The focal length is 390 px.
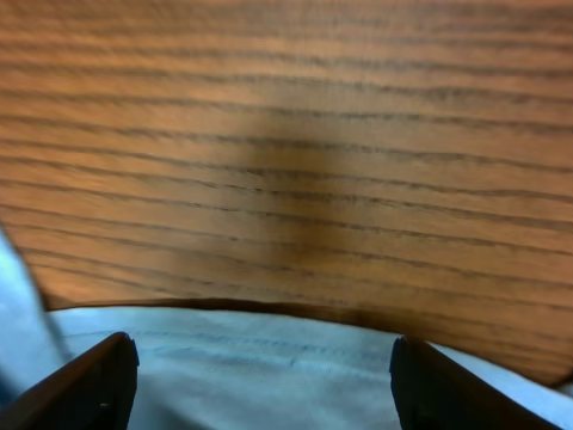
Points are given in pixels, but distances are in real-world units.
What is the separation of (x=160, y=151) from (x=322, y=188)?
2.15 inches

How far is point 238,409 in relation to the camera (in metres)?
0.135

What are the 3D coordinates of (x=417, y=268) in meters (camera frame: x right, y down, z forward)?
(0.042, 0.017, 0.129)

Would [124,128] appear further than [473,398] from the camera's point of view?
Yes

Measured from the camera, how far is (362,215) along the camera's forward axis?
0.127m

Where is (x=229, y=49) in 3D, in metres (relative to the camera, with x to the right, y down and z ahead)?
(-0.018, -0.052, 0.121)

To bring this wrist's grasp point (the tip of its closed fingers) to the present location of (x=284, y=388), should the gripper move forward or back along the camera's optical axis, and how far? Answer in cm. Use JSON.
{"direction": "forward", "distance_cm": 3.8}

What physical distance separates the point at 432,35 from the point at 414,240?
64 millimetres

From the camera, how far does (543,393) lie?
0.131 meters

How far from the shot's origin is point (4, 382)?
0.442 ft

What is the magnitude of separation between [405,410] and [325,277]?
0.049 m

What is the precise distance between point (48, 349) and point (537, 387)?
167 millimetres

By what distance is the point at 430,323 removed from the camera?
13.1 cm

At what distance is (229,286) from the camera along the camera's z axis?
5.15 inches

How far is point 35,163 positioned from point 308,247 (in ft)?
0.318

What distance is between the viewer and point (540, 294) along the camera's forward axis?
130 mm

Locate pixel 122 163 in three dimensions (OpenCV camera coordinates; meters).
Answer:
(-0.055, -0.017, 0.126)

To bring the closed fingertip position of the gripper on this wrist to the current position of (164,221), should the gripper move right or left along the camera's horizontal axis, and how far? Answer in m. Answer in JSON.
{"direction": "left", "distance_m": 0.035}

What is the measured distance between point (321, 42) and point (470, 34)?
1.78 inches

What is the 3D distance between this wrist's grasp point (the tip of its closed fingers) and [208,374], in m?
0.048

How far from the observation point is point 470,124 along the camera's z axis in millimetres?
124

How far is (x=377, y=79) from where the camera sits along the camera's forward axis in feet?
0.401

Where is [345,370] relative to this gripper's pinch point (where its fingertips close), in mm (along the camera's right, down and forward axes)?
(26, 18, 38)

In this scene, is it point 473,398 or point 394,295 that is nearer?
point 473,398
